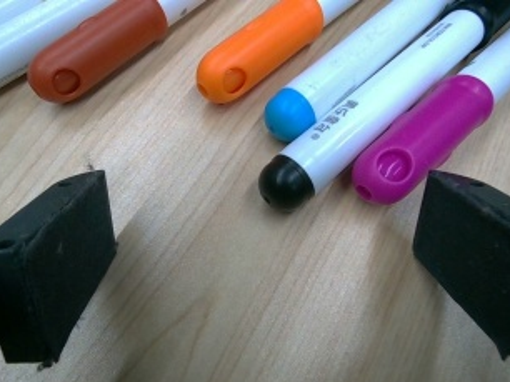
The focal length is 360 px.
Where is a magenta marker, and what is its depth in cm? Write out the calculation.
Location: (429, 130)
Endpoints: (454, 76), (490, 114)
Size in pixels = sqrt((490 - 454)**2 + (114 - 76)**2) = 52 px
Physical size ~ 1.5 cm
Distance = focal length * physical size / size in pixels = 360 * 1.5 / 52 = 10.4 cm
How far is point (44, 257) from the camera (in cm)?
6.3
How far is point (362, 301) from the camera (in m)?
0.093
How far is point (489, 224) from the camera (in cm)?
6.8
